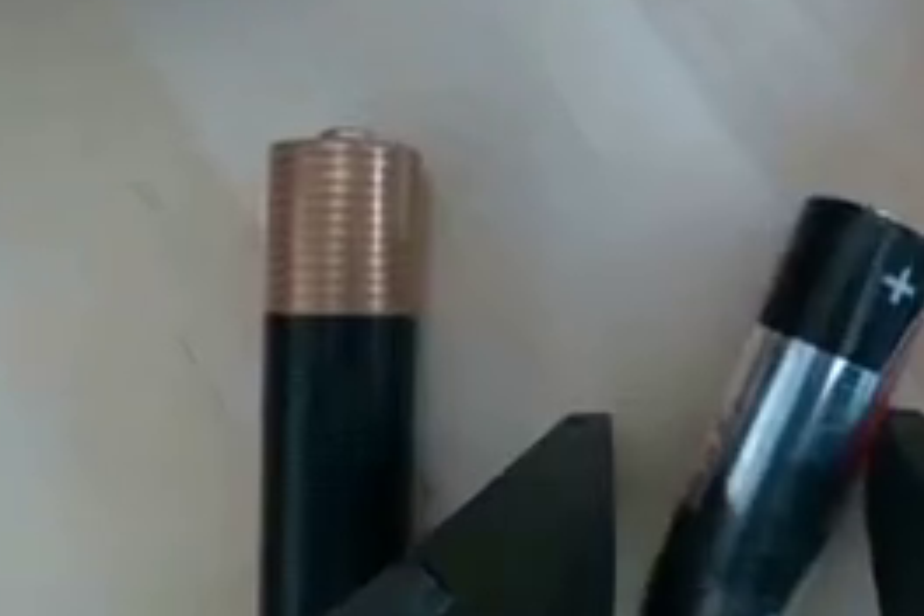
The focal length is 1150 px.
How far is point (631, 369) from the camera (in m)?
0.111
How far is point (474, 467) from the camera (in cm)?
11.2
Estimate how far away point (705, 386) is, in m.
0.111
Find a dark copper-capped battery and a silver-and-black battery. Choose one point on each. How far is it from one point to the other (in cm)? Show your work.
Dark copper-capped battery: at (344, 393), depth ≈ 10.1 cm
Silver-and-black battery: at (799, 351), depth ≈ 10.2 cm
Offset in the image plane ≈ 4.1 cm
Depth offset = 10.2 - 10.1 = 0.1 cm
Total distance = √(offset in the image plane² + depth offset²) = √(4.1² + 0.1²) = 4.1 cm
